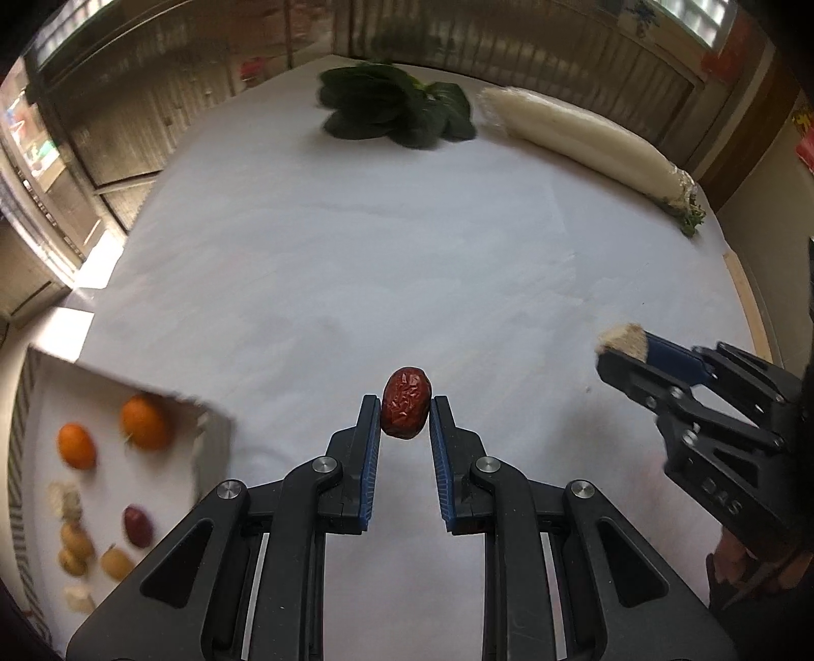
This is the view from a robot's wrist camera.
The direction the tray @ (165, 483) must move sideways to be horizontally centred in the image is right.
The horizontal direction the brown fruit @ (408, 391) must move in the image to reach the tray @ (165, 483) is left.
The tray @ (165, 483) sits, compared with the white table cloth @ (289, 265), to the left in the photo.
Vertical direction of the white table cloth @ (289, 265) from the tray @ (165, 483) in the frame: up
The answer for where the brown fruit @ (408, 391) is vertically in the image relative to the white table cloth @ (289, 265) is down.
the brown fruit @ (408, 391) is the destination; in depth from the camera, the white table cloth @ (289, 265) goes closer
